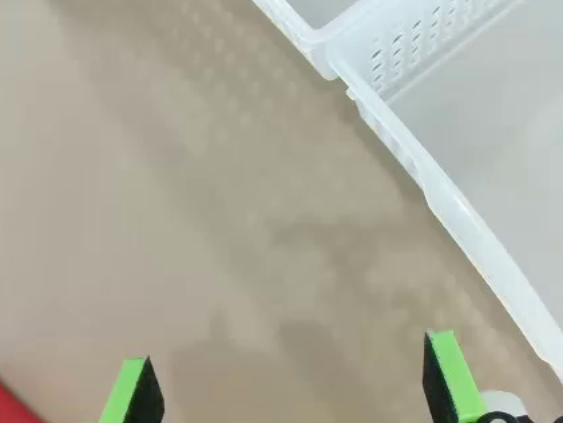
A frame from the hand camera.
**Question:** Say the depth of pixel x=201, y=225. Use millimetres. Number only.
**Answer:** 258

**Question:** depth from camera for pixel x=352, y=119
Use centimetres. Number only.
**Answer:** 25.2

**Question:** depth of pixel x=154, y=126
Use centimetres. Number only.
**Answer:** 26.9

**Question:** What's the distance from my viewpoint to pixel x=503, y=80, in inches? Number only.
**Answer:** 9.4

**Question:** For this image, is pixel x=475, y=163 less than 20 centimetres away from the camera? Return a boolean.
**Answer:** false

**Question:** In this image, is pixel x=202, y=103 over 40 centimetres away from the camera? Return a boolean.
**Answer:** false

